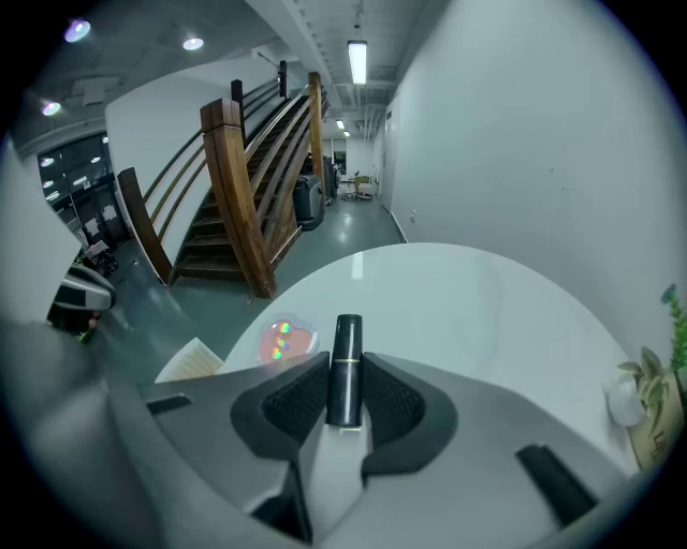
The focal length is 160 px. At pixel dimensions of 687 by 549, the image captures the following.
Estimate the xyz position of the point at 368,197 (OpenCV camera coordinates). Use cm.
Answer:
(53.5, -194.0, 382.4)

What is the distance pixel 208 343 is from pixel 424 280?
1337mm

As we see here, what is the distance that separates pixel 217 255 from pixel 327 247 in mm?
1246

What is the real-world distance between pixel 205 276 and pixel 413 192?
2305 mm

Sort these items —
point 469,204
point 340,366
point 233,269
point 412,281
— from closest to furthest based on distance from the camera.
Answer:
1. point 340,366
2. point 412,281
3. point 469,204
4. point 233,269

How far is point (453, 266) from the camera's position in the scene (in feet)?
0.72

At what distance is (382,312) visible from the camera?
158 millimetres

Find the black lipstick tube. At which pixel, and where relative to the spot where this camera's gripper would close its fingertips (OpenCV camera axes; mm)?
(347,340), offset (7, -7, 3)

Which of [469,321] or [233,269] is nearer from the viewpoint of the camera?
[469,321]

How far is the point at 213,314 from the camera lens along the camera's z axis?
3.487ft

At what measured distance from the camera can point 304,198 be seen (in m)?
1.98

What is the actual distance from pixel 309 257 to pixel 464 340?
5.442ft

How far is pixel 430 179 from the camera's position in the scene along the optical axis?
3.487 feet

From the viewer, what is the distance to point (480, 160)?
1.687ft

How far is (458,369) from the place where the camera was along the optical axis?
10.7cm

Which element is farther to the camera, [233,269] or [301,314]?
[233,269]

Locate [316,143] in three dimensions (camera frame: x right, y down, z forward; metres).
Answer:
(-0.488, -2.062, 2.098)

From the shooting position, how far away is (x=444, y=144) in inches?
30.81

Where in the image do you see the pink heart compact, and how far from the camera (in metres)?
(282, 340), 0.132 metres
